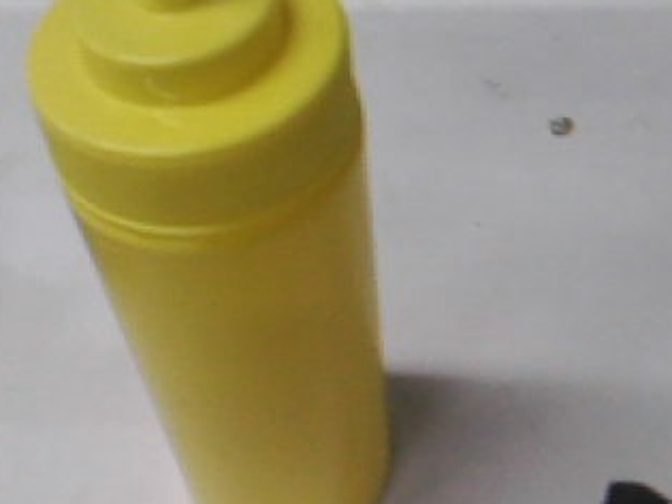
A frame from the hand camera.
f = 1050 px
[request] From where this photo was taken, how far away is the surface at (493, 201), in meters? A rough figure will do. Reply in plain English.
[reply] Roughly 0.38 m from the viewpoint.
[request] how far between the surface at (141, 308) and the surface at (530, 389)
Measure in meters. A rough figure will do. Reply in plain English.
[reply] About 0.16 m.
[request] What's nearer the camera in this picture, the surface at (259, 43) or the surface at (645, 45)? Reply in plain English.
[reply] The surface at (259, 43) is closer.
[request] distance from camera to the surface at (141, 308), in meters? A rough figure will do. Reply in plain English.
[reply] Somewhere near 0.21 m.
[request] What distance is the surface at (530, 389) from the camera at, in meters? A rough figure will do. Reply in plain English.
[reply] Roughly 0.33 m from the viewpoint.
